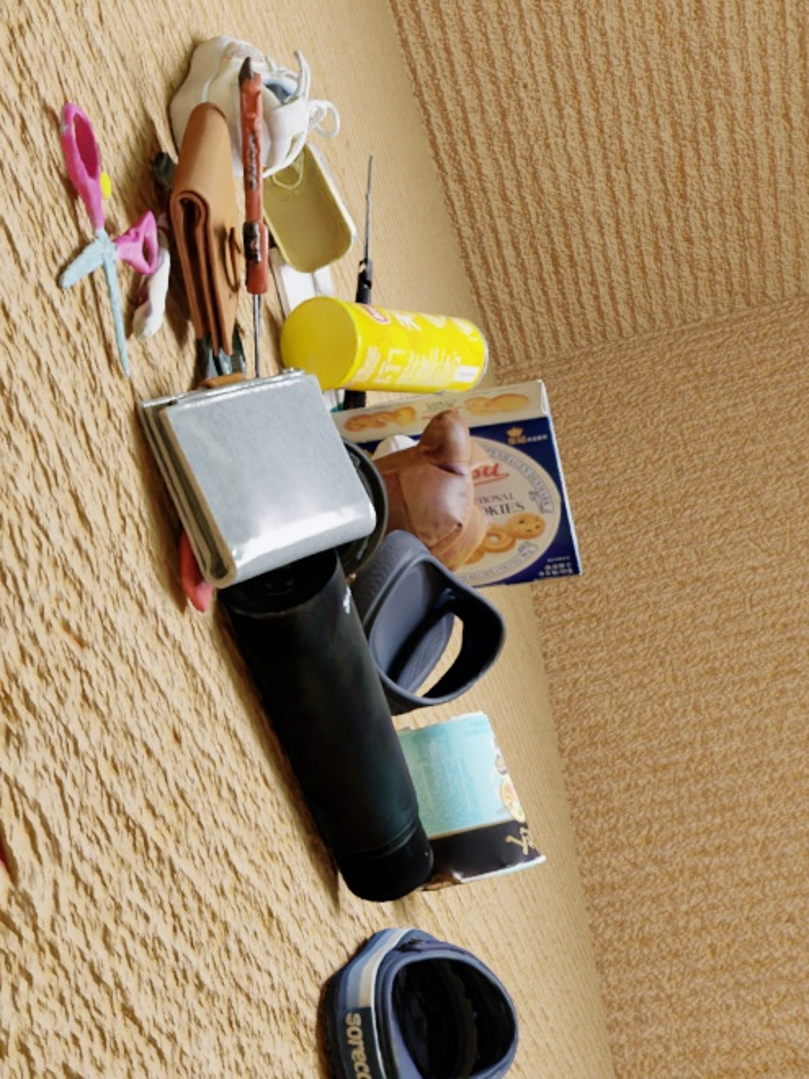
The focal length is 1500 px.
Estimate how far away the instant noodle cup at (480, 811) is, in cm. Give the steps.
Edges: (448, 718), (486, 877)
True span across the view ≈ 12.4 cm
Span in pixels = √((486 − 448)² + (877 − 718)²) = 163 px
Distance = focal length × true span / span in pixels = 1500 × 12.4 / 163 = 114.1 cm
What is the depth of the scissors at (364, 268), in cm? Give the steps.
Edges: (369, 159), (354, 408)
True span across the view ≈ 21.5 cm
Span in pixels = √((369 − 354)² + (408 − 159)²) = 249 px
Distance = focal length × true span / span in pixels = 1500 × 21.5 / 249 = 129.5 cm
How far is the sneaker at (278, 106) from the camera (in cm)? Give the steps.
Edges: (167, 108), (334, 109)
True span across the view ≈ 11.7 cm
Span in pixels = √((334 − 167)² + (109 − 108)²) = 167 px
Distance = focal length × true span / span in pixels = 1500 × 11.7 / 167 = 105.1 cm
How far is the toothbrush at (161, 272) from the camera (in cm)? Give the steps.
Edges: (168, 152), (148, 338)
True span across the view ≈ 10.3 cm
Span in pixels = √((168 − 148)² + (338 − 152)²) = 187 px
Distance = focal length × true span / span in pixels = 1500 × 10.3 / 187 = 82.6 cm
